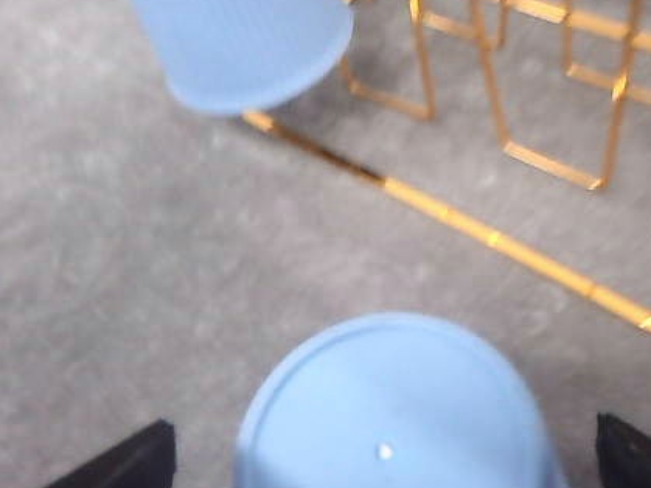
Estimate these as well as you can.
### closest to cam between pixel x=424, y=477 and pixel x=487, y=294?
Pixel x=424, y=477.

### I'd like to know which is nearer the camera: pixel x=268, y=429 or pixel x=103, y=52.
Pixel x=268, y=429.

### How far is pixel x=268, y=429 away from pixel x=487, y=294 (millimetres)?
Around 144 mm.

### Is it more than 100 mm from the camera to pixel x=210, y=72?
Yes.

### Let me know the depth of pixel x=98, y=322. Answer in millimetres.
Around 292 mm.

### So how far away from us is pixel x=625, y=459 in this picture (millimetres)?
Around 107 mm.

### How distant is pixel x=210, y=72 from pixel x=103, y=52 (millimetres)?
Around 152 mm.

